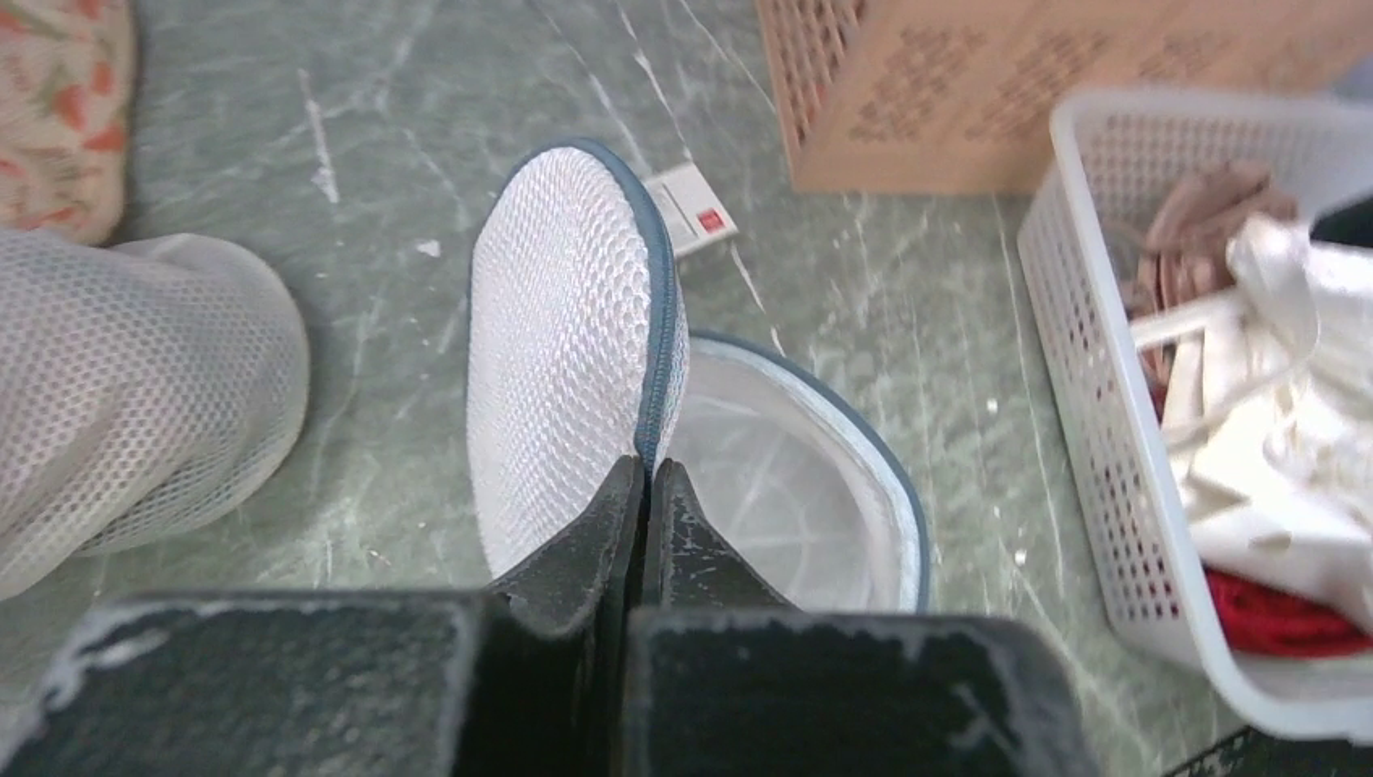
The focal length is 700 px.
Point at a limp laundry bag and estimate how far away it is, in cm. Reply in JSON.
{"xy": [154, 355], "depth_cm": 27.9}
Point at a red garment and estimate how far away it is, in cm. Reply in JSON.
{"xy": [1275, 624], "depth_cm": 35.5}
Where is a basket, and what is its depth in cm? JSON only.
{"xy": [1137, 136], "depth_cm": 42.8}
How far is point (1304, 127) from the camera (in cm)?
43.4
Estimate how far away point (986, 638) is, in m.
0.033
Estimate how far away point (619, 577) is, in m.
0.086
